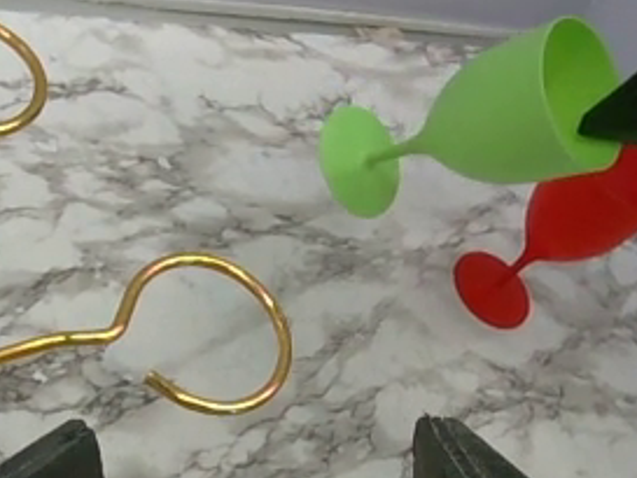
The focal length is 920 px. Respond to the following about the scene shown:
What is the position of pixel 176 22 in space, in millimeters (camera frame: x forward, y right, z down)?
(778, -119, -179)

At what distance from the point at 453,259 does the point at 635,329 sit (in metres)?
0.20

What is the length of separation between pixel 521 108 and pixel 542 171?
41 mm

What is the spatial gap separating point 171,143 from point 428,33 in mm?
353

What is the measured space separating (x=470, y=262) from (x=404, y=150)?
22.7cm

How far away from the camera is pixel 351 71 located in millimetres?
848

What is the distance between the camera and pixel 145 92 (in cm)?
71.7

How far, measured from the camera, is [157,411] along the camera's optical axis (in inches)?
22.30

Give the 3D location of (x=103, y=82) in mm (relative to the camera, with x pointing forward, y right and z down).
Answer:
(703, -163, -117)

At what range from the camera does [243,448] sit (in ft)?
1.90

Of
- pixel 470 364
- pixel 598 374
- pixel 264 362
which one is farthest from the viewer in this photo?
pixel 598 374

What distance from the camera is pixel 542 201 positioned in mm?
679

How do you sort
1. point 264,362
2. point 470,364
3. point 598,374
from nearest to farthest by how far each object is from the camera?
point 264,362 < point 470,364 < point 598,374

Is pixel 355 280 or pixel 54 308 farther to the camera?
pixel 355 280

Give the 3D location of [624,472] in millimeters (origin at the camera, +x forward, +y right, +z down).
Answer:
(720, 244, 187)

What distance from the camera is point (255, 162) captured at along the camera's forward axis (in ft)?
2.39

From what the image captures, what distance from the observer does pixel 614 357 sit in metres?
0.79

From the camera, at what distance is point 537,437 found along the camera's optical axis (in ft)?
2.29

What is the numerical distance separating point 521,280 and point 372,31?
28.4 centimetres

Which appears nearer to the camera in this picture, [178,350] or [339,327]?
[178,350]

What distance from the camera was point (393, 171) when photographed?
2.022 feet

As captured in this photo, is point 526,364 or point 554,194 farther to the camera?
point 526,364

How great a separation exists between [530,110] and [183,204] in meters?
0.29
